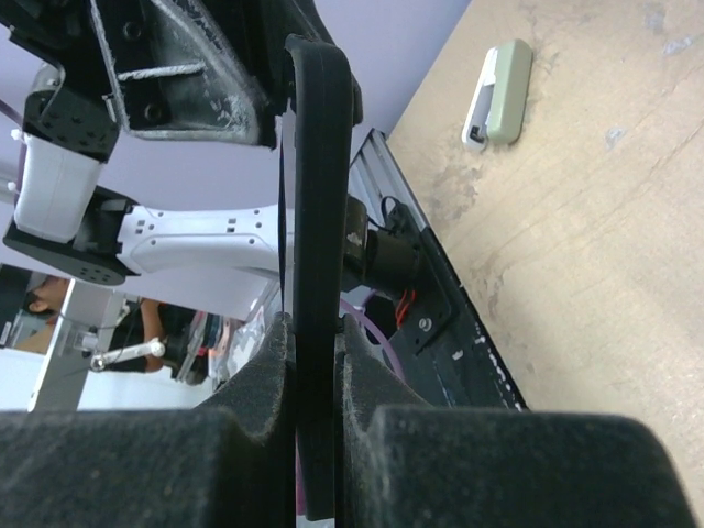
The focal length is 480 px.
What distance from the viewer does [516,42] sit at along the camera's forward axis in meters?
0.47

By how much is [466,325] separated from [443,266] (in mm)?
78

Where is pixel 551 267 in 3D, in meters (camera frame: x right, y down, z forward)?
(0.158, 0.003, 0.389)

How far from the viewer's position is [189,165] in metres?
0.73

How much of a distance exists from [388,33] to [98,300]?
980 millimetres

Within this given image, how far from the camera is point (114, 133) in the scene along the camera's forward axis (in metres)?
0.31

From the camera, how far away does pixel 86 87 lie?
0.27 metres

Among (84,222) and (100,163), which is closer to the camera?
(100,163)

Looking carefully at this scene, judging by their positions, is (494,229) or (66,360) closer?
(494,229)

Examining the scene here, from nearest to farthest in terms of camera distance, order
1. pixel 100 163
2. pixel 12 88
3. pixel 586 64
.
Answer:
pixel 100 163 → pixel 586 64 → pixel 12 88

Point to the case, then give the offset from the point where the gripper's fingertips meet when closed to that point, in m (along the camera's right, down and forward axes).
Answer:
[316,165], offset (0.003, -0.038, -0.048)

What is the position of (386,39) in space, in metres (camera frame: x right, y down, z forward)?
(0.046, -0.305, 0.654)

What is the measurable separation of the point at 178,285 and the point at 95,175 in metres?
0.67

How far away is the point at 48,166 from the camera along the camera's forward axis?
1.156 feet

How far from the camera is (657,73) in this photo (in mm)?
356

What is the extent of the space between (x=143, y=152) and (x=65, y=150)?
403mm

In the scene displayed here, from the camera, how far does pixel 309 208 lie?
0.343ft

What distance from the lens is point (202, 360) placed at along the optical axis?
5.323ft
